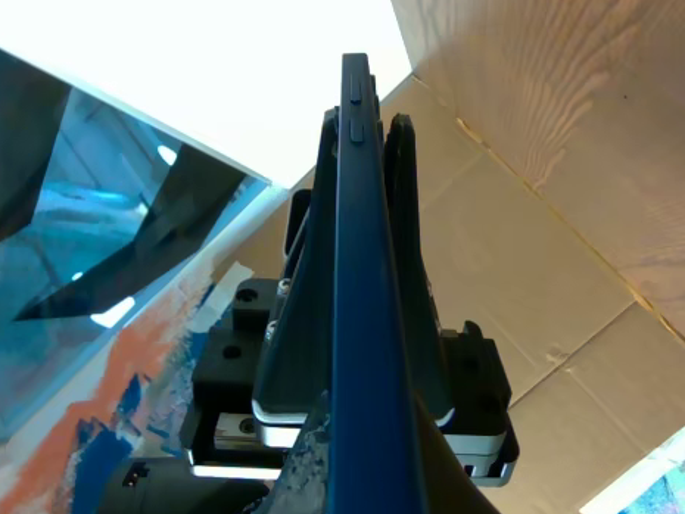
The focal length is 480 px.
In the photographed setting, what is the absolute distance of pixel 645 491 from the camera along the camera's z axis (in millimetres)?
819

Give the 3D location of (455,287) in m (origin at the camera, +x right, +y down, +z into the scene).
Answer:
(0.216, 0.059, 0.906)

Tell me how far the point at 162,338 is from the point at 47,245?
120.4cm

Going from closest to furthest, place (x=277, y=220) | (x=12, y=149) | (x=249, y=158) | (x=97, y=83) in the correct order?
(x=97, y=83)
(x=249, y=158)
(x=277, y=220)
(x=12, y=149)

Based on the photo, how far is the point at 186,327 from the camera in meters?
1.04

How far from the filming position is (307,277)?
0.376 ft

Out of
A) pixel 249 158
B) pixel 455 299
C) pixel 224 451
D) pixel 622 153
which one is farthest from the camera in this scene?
pixel 455 299

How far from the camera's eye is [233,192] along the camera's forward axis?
103.3 centimetres

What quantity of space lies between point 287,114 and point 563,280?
569mm

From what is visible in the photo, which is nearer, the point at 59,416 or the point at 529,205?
the point at 529,205

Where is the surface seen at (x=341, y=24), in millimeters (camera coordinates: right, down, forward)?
(-2, -336, 684)

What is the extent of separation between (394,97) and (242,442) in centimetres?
90.8

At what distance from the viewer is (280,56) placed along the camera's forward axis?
0.67 metres

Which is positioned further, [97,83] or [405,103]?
[405,103]

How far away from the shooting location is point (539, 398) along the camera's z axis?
860mm

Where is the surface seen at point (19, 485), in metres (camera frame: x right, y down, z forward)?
(-0.754, 0.534, 1.131)

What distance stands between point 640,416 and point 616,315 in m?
0.18

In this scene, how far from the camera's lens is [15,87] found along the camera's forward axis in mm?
1033

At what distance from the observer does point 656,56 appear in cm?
32.4

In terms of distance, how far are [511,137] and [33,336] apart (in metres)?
1.42

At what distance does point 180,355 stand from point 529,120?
2.700 ft

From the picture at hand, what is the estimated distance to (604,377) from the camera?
0.83m
